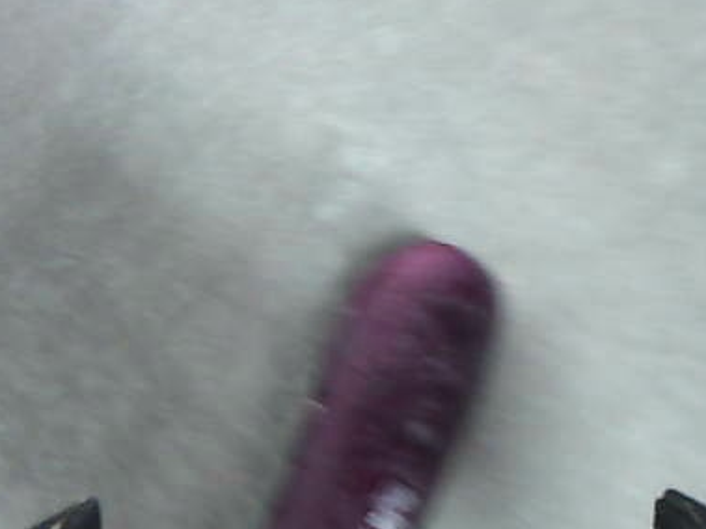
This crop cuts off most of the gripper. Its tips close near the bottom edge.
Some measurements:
Question: Please report the left/right offset of the purple eggplant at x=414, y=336 from the gripper.
Answer: Right: 0.9 cm

Question: What forward advance puts the fingertips level with the purple eggplant?
[a] 5.9 cm [b] 20.5 cm [c] 8.9 cm [d] 13.5 cm
Answer: c

